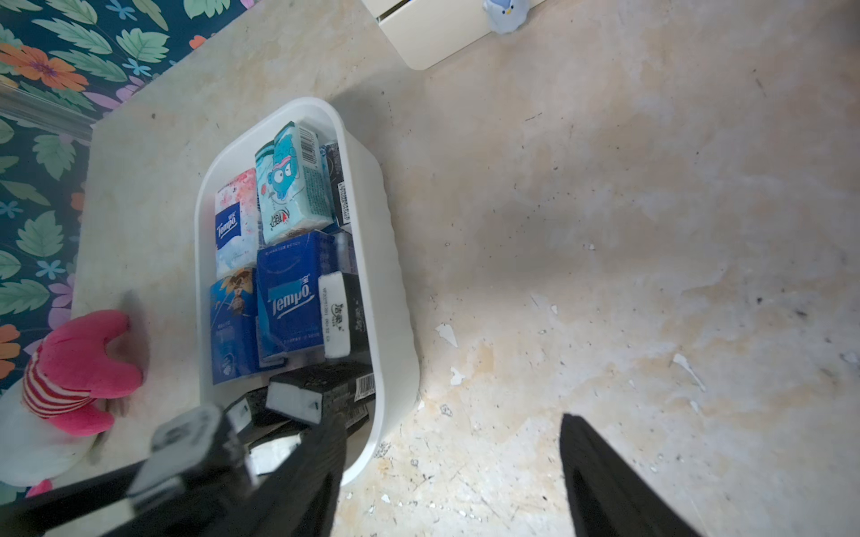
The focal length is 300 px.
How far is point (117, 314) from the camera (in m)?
0.39
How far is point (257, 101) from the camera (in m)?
0.35
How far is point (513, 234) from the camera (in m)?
0.21
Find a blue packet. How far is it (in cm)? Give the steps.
Location: (294, 262)
Edge pixels: (296, 237), (298, 350)
Apparent size = sqrt((298 - 296)^2 + (350 - 237)^2) = 113 px
Physical size: about 7.1 cm
Depth = focal length * physical size / apparent size = 300 * 7.1 / 113 = 18.8 cm
